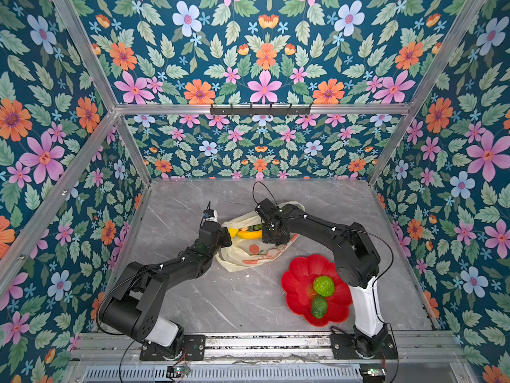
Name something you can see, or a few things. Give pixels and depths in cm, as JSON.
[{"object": "aluminium base rail", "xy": [300, 350], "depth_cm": 75.4}, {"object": "white vented cable duct", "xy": [278, 373], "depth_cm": 71.6}, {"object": "black hook rail", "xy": [291, 110], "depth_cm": 93.3}]
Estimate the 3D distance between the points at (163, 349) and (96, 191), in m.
0.601
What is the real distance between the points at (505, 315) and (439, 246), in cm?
26.1
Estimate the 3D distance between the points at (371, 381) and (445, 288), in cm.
41.1
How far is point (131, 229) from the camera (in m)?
1.096
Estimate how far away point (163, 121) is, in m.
1.004
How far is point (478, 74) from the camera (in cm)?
69.9
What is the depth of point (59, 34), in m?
0.696
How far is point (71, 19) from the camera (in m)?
0.708
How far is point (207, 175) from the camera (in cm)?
124.1
